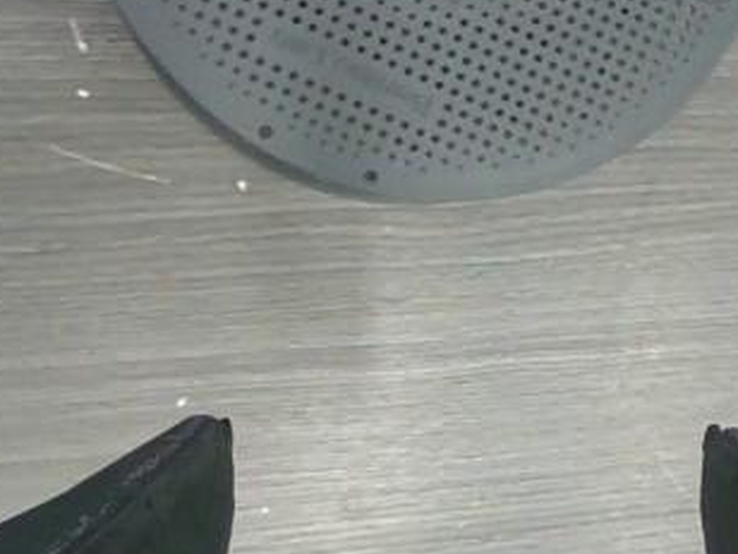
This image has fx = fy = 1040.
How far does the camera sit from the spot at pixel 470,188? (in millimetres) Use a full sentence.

The spot at pixel 470,188 sits 287 millimetres from the camera.

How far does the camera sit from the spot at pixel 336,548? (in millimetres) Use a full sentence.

The spot at pixel 336,548 sits 355 millimetres from the camera.

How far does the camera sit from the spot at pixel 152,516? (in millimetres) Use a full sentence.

The spot at pixel 152,516 sits 114 millimetres from the camera.

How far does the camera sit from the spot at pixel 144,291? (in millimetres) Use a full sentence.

The spot at pixel 144,291 sits 342 millimetres from the camera.

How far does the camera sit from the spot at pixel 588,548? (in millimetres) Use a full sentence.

The spot at pixel 588,548 sits 368 millimetres from the camera.

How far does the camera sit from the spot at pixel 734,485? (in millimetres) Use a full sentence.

The spot at pixel 734,485 sits 122 millimetres from the camera.

